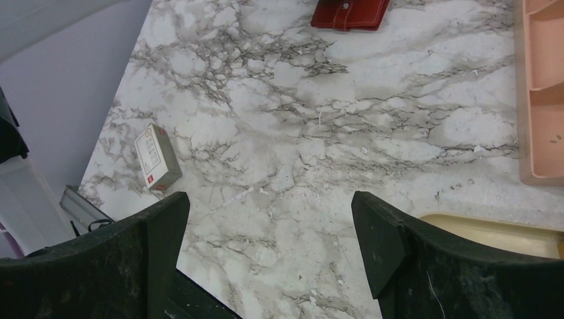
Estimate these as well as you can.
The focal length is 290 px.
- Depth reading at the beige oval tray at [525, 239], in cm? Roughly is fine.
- 28 centimetres
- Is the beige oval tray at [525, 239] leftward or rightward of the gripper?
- Right
